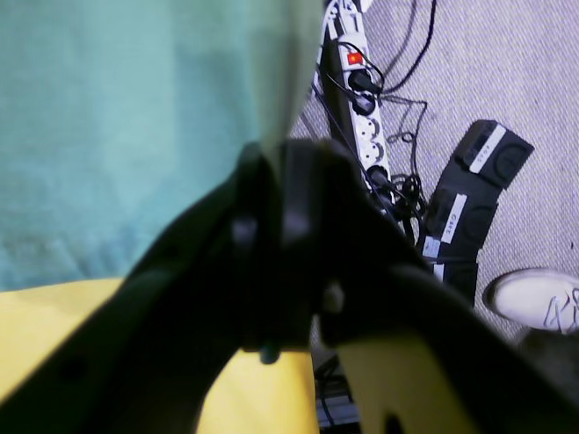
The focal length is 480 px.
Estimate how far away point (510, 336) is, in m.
1.01
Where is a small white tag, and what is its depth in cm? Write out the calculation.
Pixel: (500, 129)
Endpoints: (472, 171), (502, 126)
Size in pixels = sqrt((502 - 472)**2 + (171 - 126)**2) = 54 px
True size ~ 9.9 cm
Distance = focal length * true size / size in pixels = 480 * 9.9 / 54 = 88.0 cm
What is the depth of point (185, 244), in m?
0.08
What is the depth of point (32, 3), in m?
0.17
